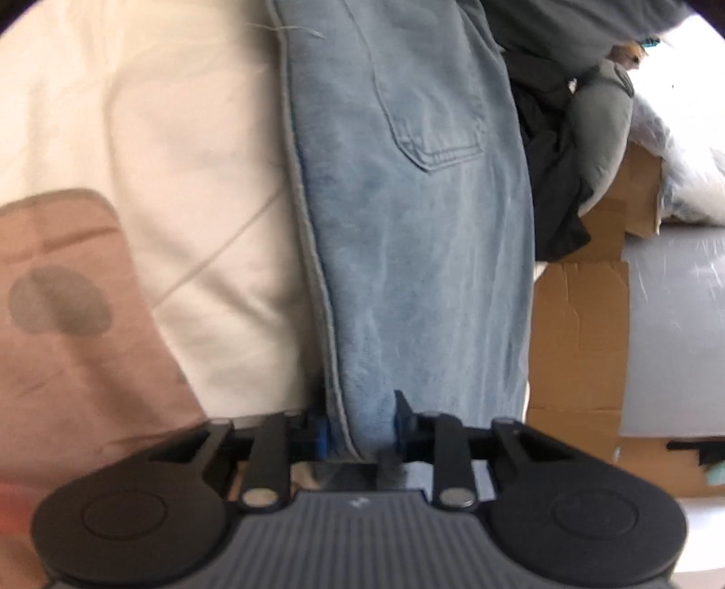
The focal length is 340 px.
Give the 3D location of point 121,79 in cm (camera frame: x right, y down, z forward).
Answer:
(-7.7, -7.4, 6.5)

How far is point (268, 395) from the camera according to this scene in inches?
4.79

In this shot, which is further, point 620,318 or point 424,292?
point 620,318

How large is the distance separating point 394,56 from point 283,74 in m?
0.08

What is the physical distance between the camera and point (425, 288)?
0.18 metres

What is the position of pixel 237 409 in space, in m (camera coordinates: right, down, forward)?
(-0.044, 0.035, 0.112)

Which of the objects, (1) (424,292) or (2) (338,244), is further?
(1) (424,292)

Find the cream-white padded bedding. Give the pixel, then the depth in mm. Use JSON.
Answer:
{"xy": [159, 136], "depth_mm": 81}

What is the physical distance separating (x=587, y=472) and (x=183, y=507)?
86 mm

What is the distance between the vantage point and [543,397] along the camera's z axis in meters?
0.63

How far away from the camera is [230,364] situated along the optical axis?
0.11m

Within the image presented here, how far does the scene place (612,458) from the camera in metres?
0.51

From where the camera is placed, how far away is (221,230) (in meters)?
0.10

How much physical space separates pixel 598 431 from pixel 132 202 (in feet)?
2.60

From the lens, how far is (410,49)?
0.494 ft

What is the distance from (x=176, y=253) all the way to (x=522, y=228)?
30.1 cm

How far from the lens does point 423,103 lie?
0.16 meters

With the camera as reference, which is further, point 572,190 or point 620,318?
point 620,318
